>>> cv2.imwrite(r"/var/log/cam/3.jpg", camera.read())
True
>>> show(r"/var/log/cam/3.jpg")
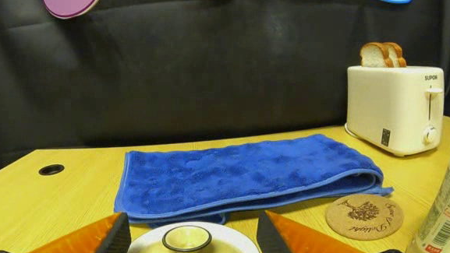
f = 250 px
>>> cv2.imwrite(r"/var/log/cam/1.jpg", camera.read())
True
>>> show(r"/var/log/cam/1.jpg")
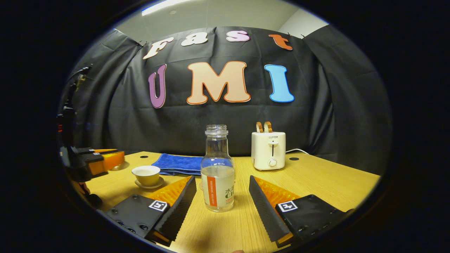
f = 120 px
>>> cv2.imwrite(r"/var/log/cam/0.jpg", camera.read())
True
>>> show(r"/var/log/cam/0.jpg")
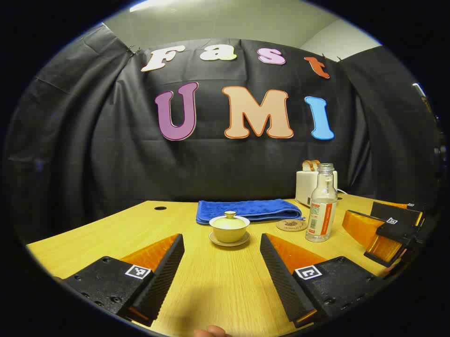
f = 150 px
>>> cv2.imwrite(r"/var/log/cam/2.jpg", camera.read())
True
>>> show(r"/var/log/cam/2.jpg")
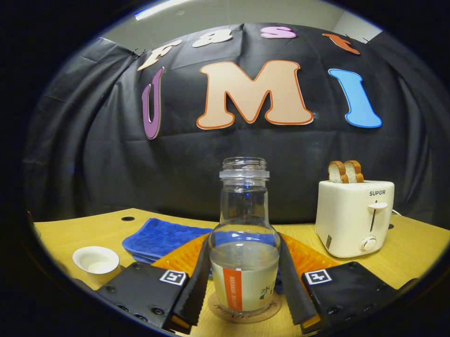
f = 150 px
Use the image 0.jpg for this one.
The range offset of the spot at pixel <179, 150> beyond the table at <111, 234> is 16in.
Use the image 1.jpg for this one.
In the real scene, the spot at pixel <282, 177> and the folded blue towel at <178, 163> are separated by 16in, point to point.
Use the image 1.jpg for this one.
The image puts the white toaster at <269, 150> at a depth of 15in.
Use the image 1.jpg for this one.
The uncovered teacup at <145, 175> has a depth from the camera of 8in.
